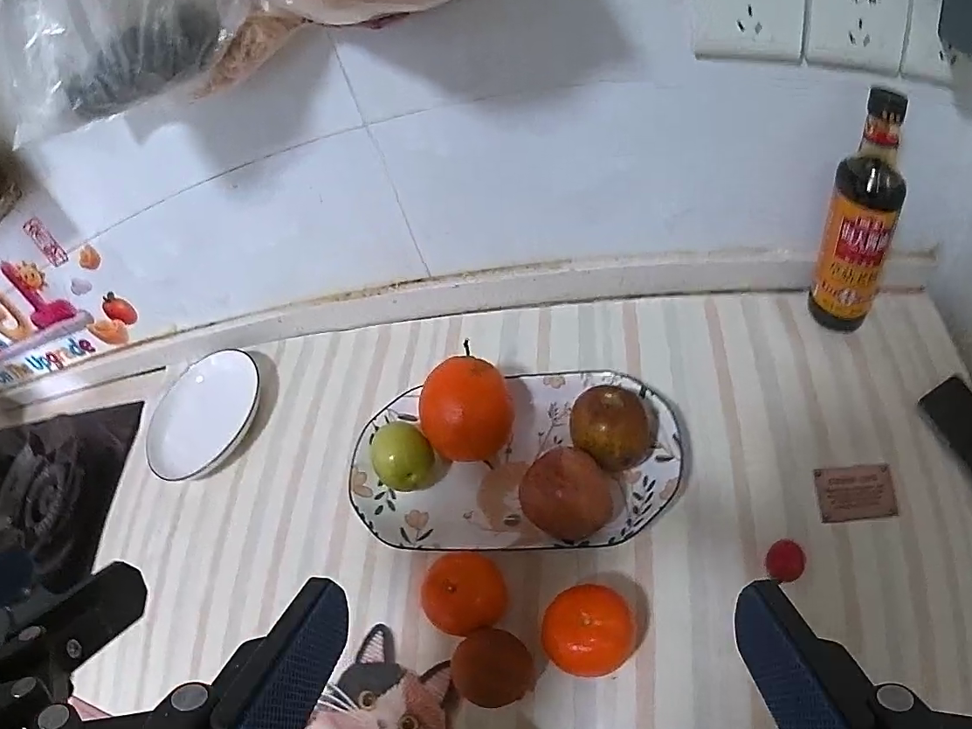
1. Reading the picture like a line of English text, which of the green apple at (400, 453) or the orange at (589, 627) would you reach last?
the orange
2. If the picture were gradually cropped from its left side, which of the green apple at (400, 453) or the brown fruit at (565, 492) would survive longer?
the brown fruit
